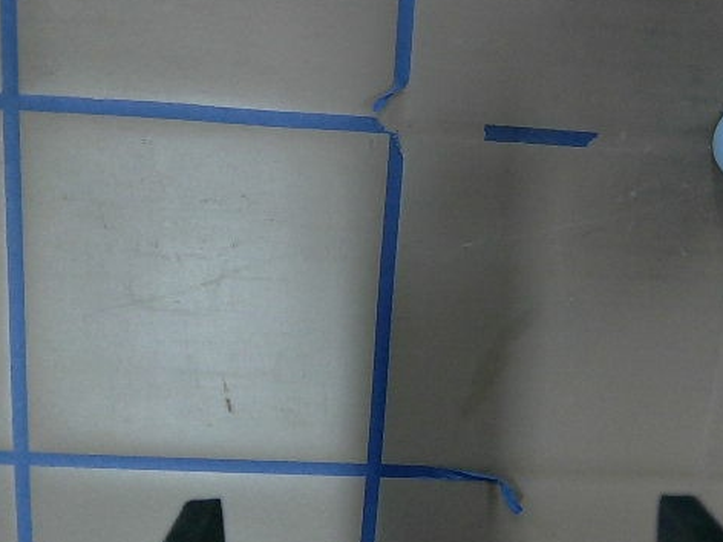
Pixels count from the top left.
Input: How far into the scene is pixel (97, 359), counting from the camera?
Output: ~48.2 cm.
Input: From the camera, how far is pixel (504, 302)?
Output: ~47.7 cm.
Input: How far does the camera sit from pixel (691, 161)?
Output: ~45.7 cm.
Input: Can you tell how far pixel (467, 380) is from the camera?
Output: ~48.9 cm.
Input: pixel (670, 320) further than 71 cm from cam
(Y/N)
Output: N.
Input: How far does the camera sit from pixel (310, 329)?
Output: ~47.9 cm.
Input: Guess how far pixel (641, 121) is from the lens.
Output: ~45.0 cm.
